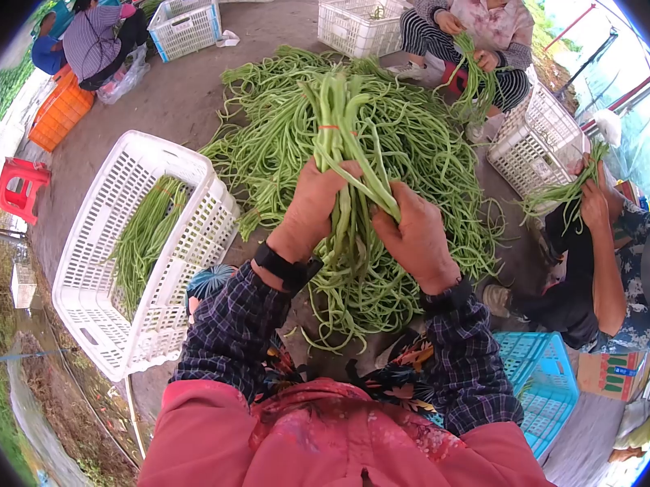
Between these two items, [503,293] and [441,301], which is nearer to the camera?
[441,301]

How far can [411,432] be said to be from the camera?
9.68 inches

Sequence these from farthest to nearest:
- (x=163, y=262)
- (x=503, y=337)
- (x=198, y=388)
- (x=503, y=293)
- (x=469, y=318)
(x=503, y=293) → (x=503, y=337) → (x=163, y=262) → (x=469, y=318) → (x=198, y=388)

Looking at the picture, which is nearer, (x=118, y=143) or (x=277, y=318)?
(x=277, y=318)

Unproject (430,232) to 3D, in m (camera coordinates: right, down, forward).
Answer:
(0.113, -0.012, 0.252)

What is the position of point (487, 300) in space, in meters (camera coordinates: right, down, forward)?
(0.610, 0.207, 0.775)

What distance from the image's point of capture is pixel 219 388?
200mm

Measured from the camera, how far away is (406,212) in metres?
0.255

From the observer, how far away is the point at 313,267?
33.8 cm

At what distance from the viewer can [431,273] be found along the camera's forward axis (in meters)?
0.268

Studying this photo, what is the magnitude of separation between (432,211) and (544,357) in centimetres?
82.4

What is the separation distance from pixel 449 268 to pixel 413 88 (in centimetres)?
102.9

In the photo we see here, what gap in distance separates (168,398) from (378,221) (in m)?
0.299

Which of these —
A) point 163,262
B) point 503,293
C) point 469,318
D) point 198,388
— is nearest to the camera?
point 198,388

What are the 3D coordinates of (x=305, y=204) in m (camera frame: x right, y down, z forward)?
(-0.020, -0.041, 0.264)

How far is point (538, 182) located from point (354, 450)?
1279 millimetres

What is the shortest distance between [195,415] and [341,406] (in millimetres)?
211

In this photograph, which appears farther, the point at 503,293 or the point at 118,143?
the point at 503,293

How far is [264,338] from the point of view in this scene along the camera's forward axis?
0.279m

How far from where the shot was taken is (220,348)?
24.9cm

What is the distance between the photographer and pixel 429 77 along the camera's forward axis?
43.06 inches

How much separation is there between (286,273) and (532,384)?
1122mm

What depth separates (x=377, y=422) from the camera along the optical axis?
0.810 ft
